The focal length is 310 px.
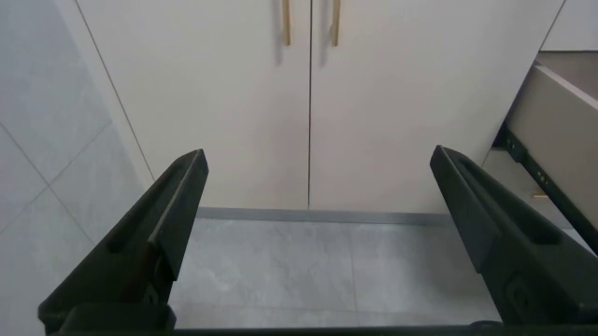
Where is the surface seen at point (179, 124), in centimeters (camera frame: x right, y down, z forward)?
(-25.8, -9.8, 67.1)

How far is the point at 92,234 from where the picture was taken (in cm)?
62.7

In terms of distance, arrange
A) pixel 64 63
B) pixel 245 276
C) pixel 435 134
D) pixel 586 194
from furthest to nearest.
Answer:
pixel 245 276, pixel 435 134, pixel 64 63, pixel 586 194

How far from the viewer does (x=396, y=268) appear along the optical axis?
845 millimetres

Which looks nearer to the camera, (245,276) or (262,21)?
(262,21)

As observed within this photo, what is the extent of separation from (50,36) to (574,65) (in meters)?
0.917

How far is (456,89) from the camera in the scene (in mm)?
580

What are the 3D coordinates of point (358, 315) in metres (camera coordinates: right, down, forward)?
(0.153, 0.366, 0.751)

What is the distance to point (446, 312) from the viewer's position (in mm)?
749

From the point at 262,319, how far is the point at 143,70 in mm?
625

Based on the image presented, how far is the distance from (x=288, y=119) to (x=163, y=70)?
0.860 feet

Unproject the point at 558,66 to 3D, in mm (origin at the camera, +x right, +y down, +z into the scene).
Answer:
(473, -185, 544)

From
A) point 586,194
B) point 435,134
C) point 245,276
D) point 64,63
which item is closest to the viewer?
point 586,194

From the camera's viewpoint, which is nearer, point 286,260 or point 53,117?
point 53,117

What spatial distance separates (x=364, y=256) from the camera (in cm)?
87.8

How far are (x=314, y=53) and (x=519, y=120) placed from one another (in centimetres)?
43.2

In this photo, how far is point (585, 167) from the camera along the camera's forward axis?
1.478ft

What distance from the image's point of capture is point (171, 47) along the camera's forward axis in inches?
21.84

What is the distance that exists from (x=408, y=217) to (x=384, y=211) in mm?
153

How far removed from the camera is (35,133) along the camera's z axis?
1.606ft

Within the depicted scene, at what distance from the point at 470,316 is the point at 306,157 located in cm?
56.4

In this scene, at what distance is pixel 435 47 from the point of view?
528 mm

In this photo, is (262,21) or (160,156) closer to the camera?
(262,21)
